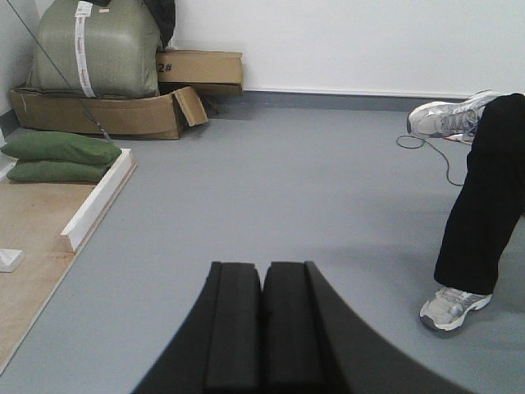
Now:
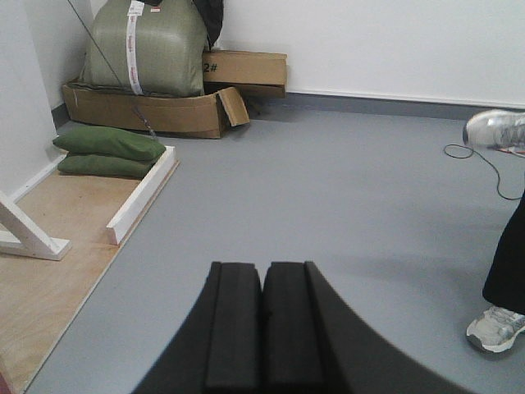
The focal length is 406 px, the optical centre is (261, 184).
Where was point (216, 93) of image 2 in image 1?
[172, 94]
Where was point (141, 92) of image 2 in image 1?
[93, 94]
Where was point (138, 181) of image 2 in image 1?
[93, 186]
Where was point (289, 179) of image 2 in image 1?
[249, 176]
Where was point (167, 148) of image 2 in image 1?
[123, 150]
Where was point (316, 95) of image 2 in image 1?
[273, 92]
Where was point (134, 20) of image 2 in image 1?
[83, 22]
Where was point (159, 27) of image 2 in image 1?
[108, 28]
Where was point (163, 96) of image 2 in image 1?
[117, 98]
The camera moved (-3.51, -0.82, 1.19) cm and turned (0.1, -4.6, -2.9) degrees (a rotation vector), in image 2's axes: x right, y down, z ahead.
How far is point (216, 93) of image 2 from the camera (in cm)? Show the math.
Same point in image 1: (172, 94)
Lens distortion: small
Corrected for the turn = (172, 94) rotated by (-0.1, 4.6, 2.9) degrees = (210, 92)
Parallax in x = 210 - 216 = -6 px, too small to triangulate
Depth by eye ≈ 219.4 cm
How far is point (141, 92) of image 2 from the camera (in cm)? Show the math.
Same point in image 1: (93, 94)
Lens distortion: small
Corrected for the turn = (93, 94) rotated by (-0.1, 4.6, 2.9) degrees = (135, 90)
Parallax in x = 135 - 141 = -6 px, too small to triangulate
Depth by eye ≈ 215.6 cm
